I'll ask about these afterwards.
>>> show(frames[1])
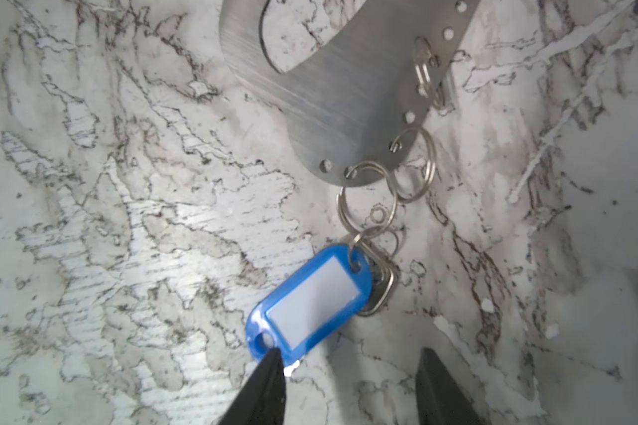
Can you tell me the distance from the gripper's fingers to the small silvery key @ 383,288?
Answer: 1.1 inches
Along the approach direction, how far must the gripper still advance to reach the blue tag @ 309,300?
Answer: 0.7 inches
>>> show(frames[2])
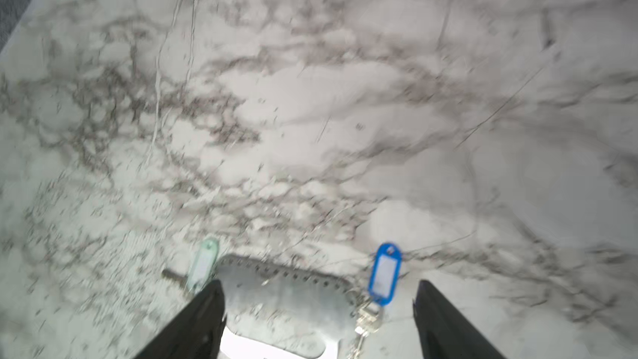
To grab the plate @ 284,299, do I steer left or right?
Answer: Left
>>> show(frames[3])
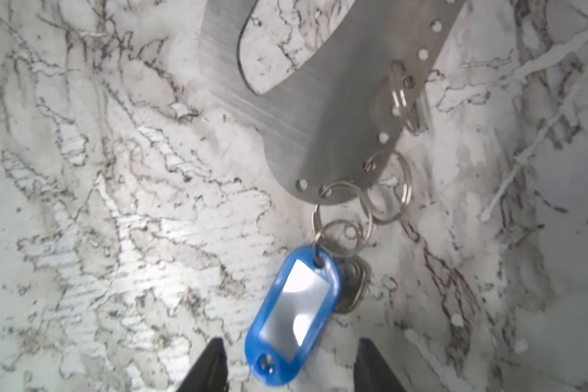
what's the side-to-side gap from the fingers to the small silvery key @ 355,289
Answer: Right: 0.9 inches
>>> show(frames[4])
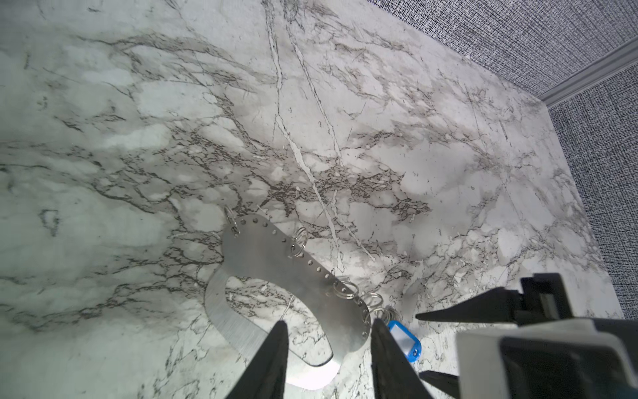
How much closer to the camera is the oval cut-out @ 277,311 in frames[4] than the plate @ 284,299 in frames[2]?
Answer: 2.4 inches
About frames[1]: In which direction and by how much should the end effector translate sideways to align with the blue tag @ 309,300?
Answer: Left: 0.5 inches
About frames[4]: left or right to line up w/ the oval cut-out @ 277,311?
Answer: Left
